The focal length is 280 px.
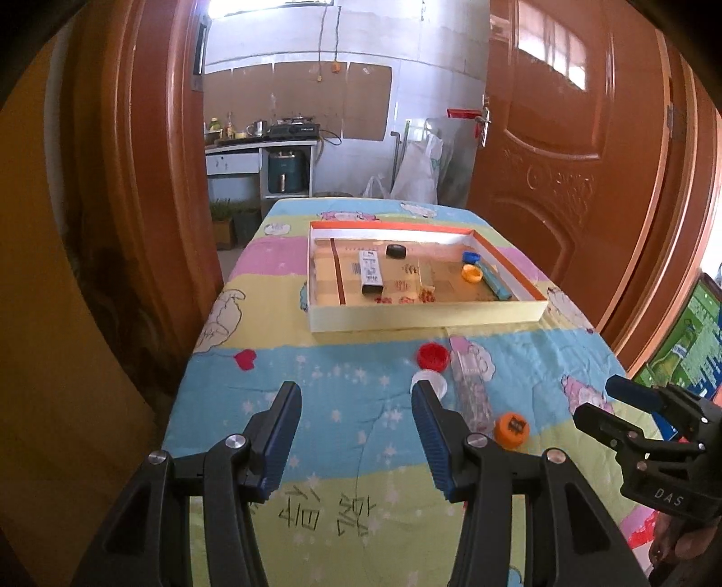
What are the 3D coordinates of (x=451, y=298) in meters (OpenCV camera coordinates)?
(0.118, -0.022, 0.335)

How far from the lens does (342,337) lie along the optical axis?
269 millimetres

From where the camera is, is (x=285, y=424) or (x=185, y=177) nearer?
(x=285, y=424)

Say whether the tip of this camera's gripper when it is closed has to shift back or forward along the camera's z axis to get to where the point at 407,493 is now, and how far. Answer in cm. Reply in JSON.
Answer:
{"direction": "forward", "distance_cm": 2.6}

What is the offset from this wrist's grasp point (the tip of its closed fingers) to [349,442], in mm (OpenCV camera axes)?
(-6, 57, 55)

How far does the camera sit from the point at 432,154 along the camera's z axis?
1308 millimetres

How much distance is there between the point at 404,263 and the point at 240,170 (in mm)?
1557

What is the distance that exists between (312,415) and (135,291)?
0.593 ft

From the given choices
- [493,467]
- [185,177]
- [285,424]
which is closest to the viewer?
[493,467]

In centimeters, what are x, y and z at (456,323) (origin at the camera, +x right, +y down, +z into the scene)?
(10.8, 0.8, 29.2)

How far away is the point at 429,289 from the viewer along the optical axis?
32.1 centimetres

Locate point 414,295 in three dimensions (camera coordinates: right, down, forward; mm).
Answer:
(68, -25, 332)

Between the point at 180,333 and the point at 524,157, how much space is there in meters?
1.04

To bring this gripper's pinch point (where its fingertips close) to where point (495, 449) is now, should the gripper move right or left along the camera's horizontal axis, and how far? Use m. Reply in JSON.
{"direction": "right", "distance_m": 0.041}

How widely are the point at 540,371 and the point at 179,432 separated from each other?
34.3 cm

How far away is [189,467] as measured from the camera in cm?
6.4

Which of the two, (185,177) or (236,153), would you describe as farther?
(236,153)

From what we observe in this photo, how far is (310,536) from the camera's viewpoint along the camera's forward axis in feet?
0.42

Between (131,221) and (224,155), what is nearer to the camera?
(131,221)

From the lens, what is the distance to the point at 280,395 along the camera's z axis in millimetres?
104

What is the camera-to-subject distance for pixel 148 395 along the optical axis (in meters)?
0.18

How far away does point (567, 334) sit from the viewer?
301mm

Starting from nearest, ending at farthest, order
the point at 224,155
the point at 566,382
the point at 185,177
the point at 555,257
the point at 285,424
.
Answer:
the point at 285,424 → the point at 185,177 → the point at 566,382 → the point at 555,257 → the point at 224,155

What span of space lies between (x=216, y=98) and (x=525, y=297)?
238.7cm

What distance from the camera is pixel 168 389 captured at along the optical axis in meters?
0.20

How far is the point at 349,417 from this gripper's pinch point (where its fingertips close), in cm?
8.3

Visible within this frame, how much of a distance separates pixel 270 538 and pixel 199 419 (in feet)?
0.35
